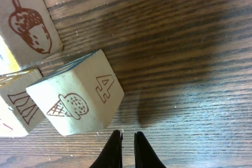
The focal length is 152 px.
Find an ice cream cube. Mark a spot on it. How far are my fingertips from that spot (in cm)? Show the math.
Where the fingertips would meet: pixel (131, 139), depth ≈ 9.5 cm
Ice cream cube: pixel (75, 100), depth ≈ 6.2 cm
Ahead = object depth - fingertip depth = 6.2 - 9.5 = -3.3 cm
Right of the fingertips ≈ -2.3 cm
Down from the fingertips ≈ -2.8 cm
Total distance = √(ahead² + right² + down²) = √((-3.3)² + (-2.3)² + (-2.8)²) = 4.9 cm
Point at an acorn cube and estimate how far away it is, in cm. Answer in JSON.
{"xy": [28, 25], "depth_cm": 6.7}
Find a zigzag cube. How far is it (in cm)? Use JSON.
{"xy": [12, 112], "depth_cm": 8.1}
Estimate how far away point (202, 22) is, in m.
0.07
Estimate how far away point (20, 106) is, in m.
0.09
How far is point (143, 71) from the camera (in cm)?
8.4
